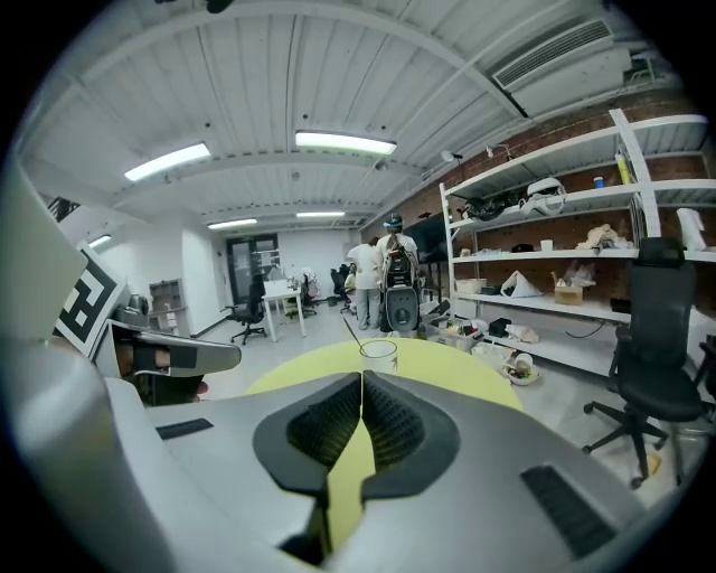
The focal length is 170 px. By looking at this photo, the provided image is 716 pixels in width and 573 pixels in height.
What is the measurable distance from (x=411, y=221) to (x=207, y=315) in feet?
20.05

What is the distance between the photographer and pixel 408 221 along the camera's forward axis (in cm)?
407.5

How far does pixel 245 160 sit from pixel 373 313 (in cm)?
347.5

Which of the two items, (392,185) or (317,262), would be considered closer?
(392,185)

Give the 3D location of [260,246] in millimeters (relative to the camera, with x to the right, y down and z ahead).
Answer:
(-3561, -1451, 5412)

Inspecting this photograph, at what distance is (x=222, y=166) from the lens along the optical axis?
1970mm

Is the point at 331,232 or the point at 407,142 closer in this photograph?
the point at 407,142

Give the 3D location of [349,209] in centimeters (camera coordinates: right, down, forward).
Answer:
(-35.9, -250.7, 516.7)

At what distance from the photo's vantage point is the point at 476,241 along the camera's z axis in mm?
2292

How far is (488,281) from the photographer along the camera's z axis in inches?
86.51

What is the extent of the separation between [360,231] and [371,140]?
15.172 feet

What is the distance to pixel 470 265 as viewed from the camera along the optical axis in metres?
2.46

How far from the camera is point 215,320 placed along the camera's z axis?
4228 millimetres

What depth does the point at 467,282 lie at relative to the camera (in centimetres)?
189.2

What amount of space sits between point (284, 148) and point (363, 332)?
3451 millimetres

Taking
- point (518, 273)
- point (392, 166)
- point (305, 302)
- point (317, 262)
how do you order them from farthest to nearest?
point (317, 262) → point (305, 302) → point (392, 166) → point (518, 273)

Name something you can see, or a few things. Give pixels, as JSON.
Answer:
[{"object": "cup", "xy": [380, 351]}]

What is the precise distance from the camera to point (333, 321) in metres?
3.86
